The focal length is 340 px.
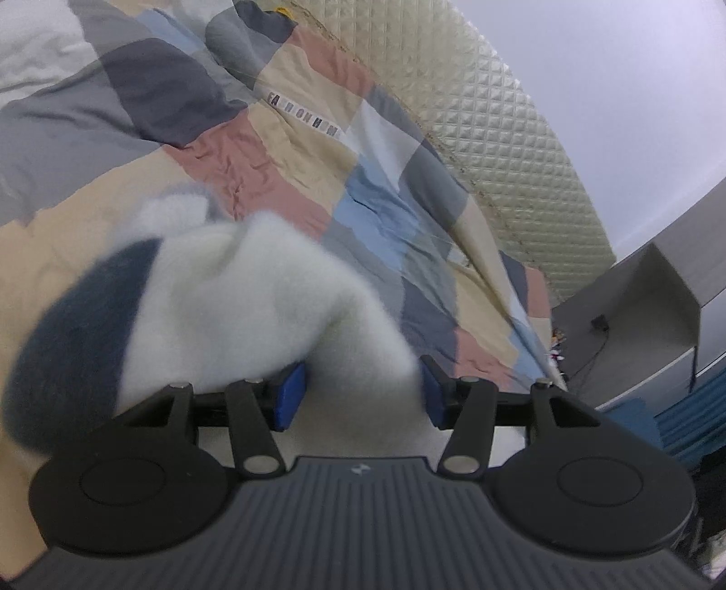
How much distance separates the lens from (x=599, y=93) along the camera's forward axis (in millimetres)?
919

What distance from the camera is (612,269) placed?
1.319m

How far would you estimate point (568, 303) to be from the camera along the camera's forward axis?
1.460 meters

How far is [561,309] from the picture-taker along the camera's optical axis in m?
1.488

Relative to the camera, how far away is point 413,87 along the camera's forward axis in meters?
0.925

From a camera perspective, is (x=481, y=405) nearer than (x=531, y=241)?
Yes

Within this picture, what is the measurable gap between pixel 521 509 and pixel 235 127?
0.506 metres

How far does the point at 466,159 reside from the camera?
3.481 feet

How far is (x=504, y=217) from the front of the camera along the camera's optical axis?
1.176m

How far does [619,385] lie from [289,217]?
1.744 metres

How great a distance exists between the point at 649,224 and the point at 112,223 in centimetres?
195.7

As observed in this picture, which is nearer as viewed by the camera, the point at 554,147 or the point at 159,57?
the point at 159,57

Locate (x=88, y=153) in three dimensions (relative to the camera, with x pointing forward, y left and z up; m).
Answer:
(0.237, 0.275, 0.132)

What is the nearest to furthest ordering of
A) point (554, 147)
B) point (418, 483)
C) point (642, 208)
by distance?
point (418, 483), point (554, 147), point (642, 208)

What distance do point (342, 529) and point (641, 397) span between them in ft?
6.269

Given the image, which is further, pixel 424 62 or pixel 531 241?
pixel 531 241

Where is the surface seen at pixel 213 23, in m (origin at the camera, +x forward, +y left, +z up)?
(0.469, 0.293, 0.513)

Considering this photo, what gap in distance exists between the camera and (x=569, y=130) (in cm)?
103.8

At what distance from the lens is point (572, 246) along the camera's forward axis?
1232 mm

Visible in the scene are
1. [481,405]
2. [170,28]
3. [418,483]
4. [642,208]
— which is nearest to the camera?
[418,483]

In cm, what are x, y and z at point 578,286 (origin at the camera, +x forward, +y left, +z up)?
(136.8, -101.2, -0.5)

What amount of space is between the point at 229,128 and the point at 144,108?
0.447ft

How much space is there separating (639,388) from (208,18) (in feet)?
6.914
